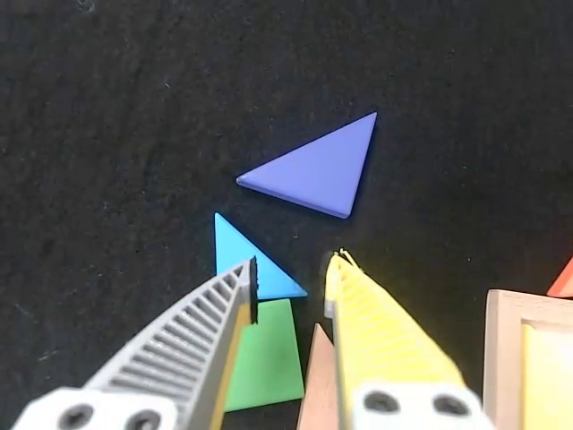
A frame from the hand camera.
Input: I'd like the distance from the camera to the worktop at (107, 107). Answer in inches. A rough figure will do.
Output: Close to 7 inches.
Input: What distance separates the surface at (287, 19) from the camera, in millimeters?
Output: It's about 189 millimeters away.
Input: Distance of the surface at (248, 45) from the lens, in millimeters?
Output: Its depth is about 184 millimeters.
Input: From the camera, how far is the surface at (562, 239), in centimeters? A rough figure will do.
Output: 18 centimeters, roughly.
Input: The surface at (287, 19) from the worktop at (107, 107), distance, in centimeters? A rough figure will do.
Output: They're about 9 centimeters apart.
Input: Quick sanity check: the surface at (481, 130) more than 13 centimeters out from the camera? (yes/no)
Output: Yes
